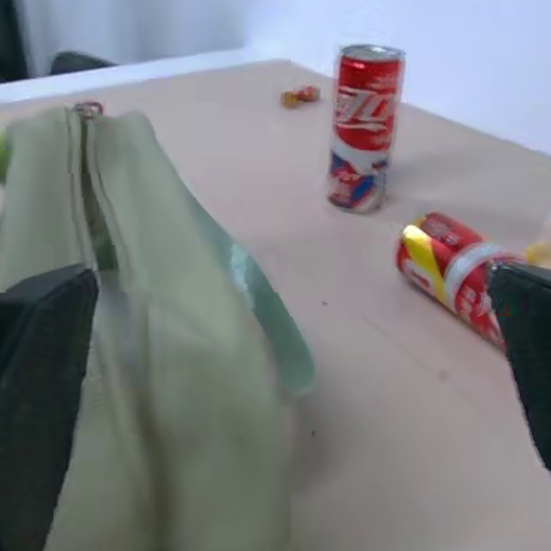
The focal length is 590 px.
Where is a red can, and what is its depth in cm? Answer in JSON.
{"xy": [370, 73], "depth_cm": 46.8}
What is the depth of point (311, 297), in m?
0.408
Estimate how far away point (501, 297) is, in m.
0.098
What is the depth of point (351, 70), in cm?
47.3
